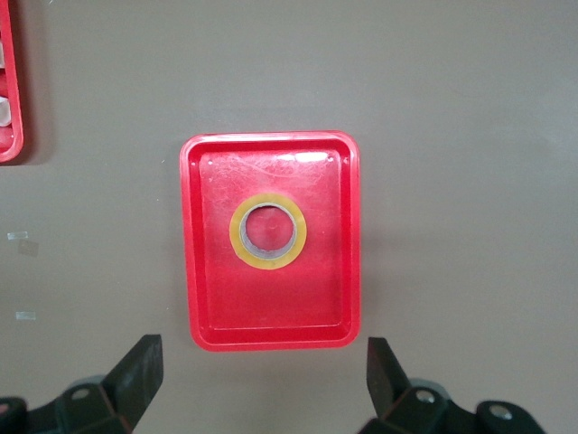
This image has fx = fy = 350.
1. Range to pixel <337, 363> (mm)?
Roughly 579 millimeters
2. Pixel <323, 334> is how far from the camera (mm)?
Roughly 555 millimeters
3. From the camera, how far is pixel <341, 403> (mm)?
Roughly 587 millimeters
4. How far back from the lens is pixel <26, 352> (mm)?
Roughly 570 millimeters
5. What's the depth of pixel <323, 32> in this frame (mm)?
Roughly 523 millimeters
